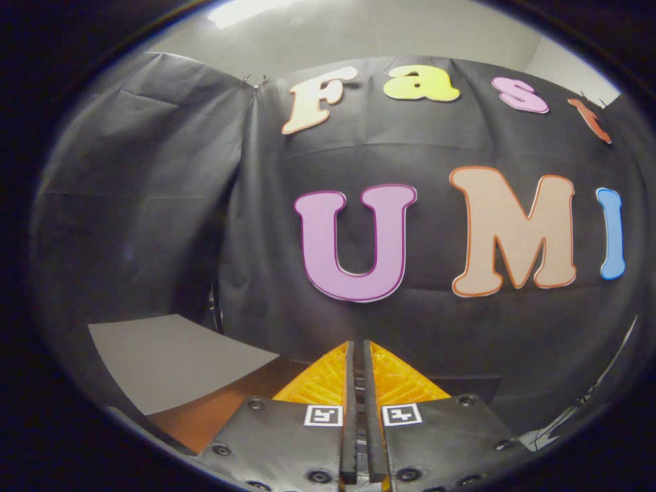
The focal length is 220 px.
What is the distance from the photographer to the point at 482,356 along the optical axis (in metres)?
0.369

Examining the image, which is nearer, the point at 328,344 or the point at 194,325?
the point at 194,325

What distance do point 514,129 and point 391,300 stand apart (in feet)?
2.003

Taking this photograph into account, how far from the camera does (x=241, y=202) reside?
690 millimetres

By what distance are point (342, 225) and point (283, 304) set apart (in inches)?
12.22

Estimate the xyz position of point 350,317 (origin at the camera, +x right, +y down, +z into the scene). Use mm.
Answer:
(53, 202, 526)

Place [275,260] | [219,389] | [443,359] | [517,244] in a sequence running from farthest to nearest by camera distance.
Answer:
1. [275,260]
2. [443,359]
3. [517,244]
4. [219,389]

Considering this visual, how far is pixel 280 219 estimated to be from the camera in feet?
2.073

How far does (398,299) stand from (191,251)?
62.7 cm

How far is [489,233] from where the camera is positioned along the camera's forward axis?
1.201 feet

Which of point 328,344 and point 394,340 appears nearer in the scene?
point 394,340

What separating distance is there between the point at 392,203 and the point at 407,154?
152 millimetres

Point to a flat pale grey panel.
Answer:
[173,359]

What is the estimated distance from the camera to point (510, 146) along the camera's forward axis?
1.164 feet

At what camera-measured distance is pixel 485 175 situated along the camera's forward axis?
1.228ft

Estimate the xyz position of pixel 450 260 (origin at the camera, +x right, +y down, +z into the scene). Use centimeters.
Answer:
(25.1, 3.3, 41.1)

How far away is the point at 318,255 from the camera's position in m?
0.558

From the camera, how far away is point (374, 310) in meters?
0.494
